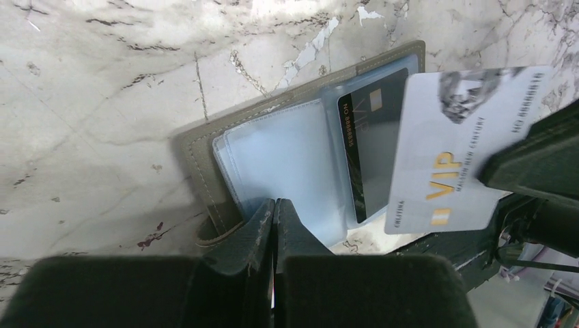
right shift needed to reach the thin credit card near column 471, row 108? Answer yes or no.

Yes

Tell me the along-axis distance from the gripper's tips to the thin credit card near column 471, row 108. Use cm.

1.2

